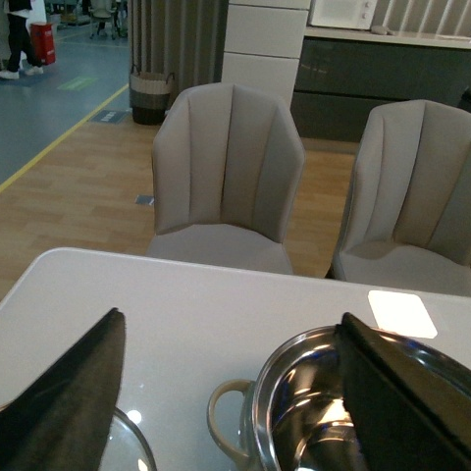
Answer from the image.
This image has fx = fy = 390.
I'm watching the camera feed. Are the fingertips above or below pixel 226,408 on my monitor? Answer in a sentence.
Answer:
The fingertips appear above pixel 226,408 in the photo.
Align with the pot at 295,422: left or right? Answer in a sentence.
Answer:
Compared with the jaws, the pot at 295,422 is off to the right.
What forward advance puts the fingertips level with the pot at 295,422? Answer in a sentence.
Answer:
Depth-wise, along the approach, the pot at 295,422 lies in front of the fingers by 0.167 metres.
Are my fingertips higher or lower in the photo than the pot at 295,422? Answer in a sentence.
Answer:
In the photo, the fingertips appear higher than the pot at 295,422.
